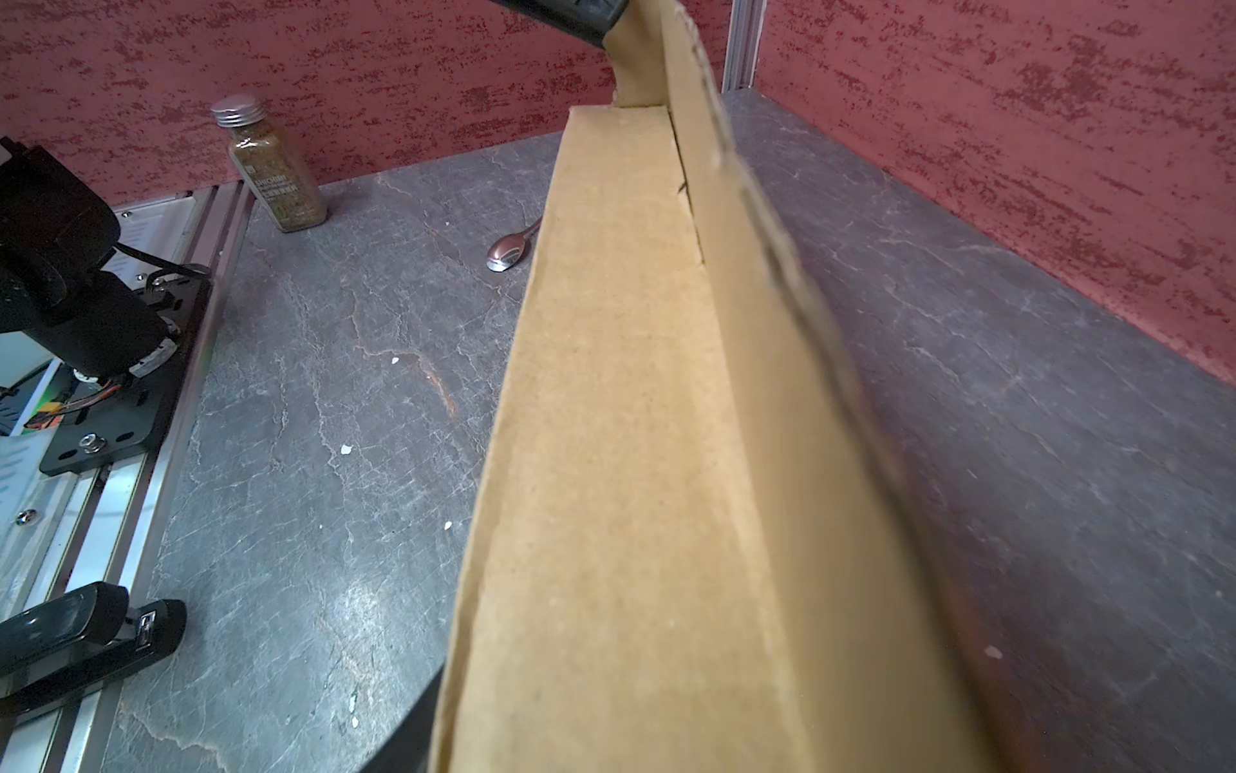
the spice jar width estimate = 55 millimetres
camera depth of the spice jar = 443 millimetres
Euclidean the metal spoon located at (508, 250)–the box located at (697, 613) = 420 millimetres
